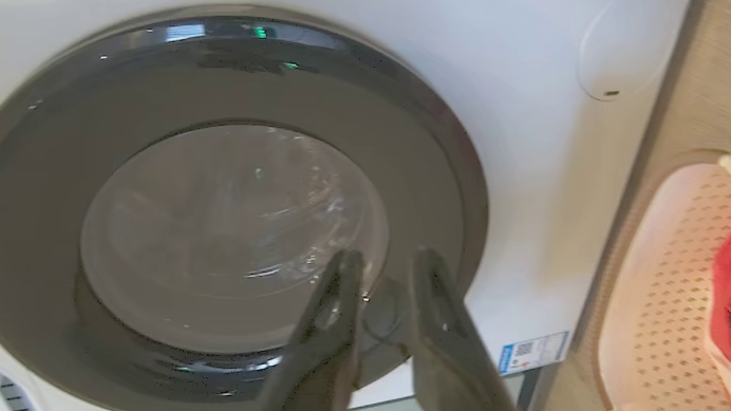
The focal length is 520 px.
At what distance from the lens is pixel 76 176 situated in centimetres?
43.6

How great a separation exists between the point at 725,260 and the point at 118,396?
24.20 inches

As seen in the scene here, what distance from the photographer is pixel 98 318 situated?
0.529 meters

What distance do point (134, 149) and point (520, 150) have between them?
37.1 centimetres

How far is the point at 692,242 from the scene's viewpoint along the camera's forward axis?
46.3cm

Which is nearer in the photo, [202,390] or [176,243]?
[176,243]

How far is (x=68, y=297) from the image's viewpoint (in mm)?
500

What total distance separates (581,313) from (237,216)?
50.6cm

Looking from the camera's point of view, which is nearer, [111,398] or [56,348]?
[56,348]

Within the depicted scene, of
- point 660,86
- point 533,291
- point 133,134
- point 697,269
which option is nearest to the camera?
point 133,134

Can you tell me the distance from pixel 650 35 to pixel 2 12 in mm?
568

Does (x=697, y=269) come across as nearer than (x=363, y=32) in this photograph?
No

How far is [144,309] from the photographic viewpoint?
0.557 meters

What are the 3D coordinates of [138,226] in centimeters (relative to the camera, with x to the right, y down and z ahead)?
(-21.8, 2.0, 50.7)

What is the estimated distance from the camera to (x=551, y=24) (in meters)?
0.472

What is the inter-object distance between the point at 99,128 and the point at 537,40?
0.388 m

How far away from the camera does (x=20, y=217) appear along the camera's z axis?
436 millimetres

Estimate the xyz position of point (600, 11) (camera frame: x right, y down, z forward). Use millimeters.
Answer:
(222, -184, 475)

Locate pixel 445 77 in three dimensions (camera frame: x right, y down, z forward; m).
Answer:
(0.073, -0.119, 0.476)

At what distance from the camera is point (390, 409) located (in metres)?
0.767

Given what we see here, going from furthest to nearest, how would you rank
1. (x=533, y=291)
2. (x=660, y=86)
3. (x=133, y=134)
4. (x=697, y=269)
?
1. (x=533, y=291)
2. (x=660, y=86)
3. (x=697, y=269)
4. (x=133, y=134)

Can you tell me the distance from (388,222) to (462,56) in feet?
0.601

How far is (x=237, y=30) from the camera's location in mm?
374
